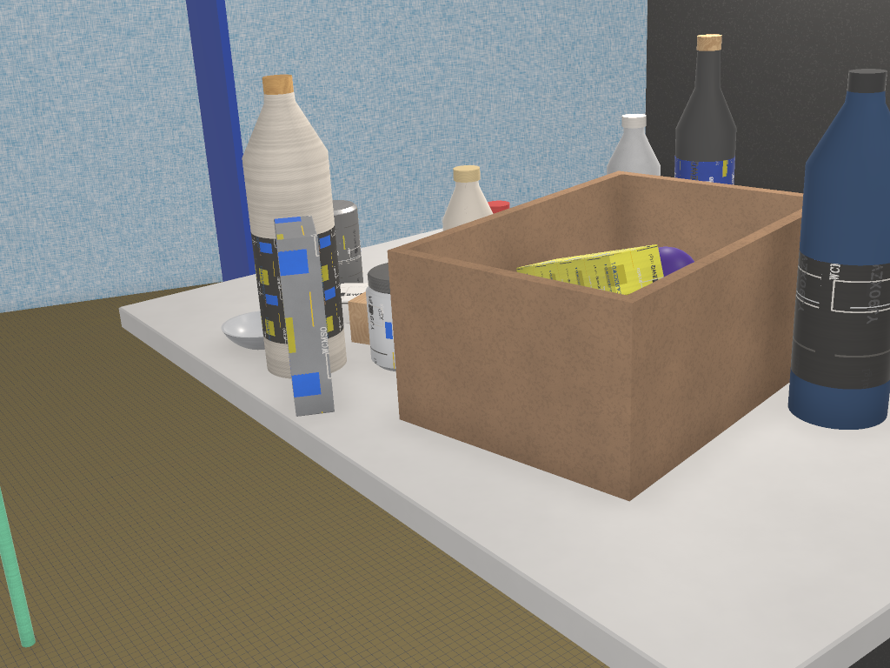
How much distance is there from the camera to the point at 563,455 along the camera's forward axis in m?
0.880

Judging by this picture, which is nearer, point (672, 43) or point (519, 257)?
point (519, 257)

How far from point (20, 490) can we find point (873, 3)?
240.1cm

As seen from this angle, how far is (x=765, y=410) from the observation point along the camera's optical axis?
0.989 metres

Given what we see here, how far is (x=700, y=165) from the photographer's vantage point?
4.358 ft

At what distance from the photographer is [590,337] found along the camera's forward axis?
823mm

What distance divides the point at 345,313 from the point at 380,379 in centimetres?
18.5

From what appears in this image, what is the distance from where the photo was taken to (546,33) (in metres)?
4.621

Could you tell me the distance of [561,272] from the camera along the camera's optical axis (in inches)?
38.13

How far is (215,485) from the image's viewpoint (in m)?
2.817

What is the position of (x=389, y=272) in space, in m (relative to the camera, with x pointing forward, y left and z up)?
(0.958, 0.051, 0.056)

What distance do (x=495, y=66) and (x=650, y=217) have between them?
356.9 centimetres

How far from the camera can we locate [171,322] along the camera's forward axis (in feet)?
4.294

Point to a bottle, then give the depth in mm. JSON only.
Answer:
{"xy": [284, 192], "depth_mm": 1046}

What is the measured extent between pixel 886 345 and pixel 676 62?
3.284ft

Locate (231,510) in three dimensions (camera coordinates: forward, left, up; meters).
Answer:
(2.691, 0.549, -0.453)

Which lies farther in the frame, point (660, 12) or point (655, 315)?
point (660, 12)

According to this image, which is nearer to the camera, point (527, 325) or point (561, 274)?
point (527, 325)
